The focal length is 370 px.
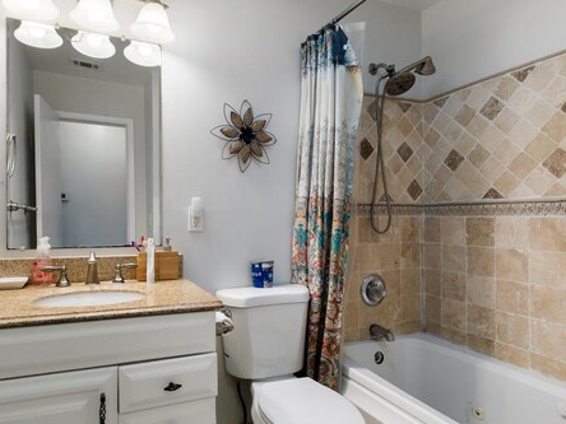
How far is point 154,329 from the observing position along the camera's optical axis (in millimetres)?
1122

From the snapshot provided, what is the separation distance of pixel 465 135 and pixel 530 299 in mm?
908

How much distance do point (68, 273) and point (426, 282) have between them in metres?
2.05

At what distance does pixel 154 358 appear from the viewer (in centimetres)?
113

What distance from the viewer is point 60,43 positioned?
1471mm

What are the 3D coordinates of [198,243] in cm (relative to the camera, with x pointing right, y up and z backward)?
(-42, -15, -176)

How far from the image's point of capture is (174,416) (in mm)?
1151

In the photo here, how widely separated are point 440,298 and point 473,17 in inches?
64.5

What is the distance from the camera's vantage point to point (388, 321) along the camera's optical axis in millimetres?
2326

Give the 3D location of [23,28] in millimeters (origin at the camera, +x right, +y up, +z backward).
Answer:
(-1088, 770, -1383)

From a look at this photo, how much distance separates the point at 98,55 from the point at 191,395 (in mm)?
1448

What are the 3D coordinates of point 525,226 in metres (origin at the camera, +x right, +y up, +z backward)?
(1.15, -0.06, -1.95)

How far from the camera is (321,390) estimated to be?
5.26 feet

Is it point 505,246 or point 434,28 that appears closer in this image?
point 505,246

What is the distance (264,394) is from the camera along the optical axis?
1.55 metres

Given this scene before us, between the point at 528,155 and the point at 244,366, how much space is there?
168 centimetres

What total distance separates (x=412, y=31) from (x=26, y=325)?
2.63m

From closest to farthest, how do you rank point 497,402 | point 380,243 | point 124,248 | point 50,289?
point 50,289
point 124,248
point 497,402
point 380,243

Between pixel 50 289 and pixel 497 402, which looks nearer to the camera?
pixel 50 289

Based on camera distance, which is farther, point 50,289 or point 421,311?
point 421,311

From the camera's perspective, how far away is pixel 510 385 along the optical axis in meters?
1.90

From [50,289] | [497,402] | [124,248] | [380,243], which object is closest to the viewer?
[50,289]

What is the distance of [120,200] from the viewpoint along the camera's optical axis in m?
1.62
